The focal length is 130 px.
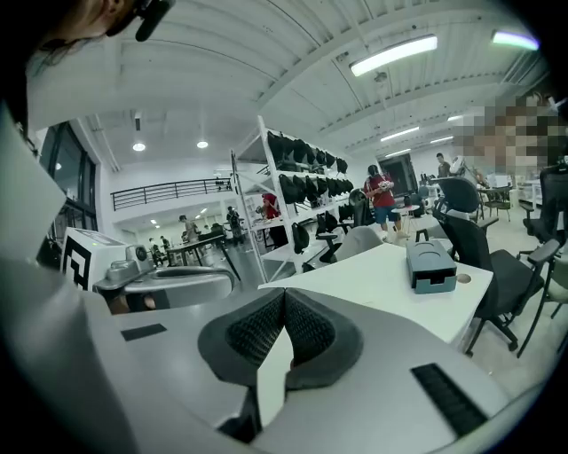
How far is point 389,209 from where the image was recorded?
2.270m

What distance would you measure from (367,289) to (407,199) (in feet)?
8.172

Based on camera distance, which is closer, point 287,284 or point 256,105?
point 287,284

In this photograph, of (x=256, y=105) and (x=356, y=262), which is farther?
(x=256, y=105)

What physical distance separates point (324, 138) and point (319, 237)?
3.349 metres

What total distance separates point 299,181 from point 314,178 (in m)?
0.402

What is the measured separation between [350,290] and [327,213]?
1191 millimetres

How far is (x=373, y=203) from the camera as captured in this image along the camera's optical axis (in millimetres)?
2533

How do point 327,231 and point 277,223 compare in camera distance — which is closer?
point 277,223

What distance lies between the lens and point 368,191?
8.198ft

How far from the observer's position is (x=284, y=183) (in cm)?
107.4

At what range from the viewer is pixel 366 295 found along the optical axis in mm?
396

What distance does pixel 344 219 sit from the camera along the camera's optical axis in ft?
6.564

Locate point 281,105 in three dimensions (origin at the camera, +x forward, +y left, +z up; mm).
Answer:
(1953, 67, 2085)

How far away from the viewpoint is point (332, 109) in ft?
7.336

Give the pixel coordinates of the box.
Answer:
[432, 265]

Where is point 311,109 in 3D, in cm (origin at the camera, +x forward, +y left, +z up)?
(218.6, -52.5, 225.8)

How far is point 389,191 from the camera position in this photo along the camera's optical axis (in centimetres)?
220.4
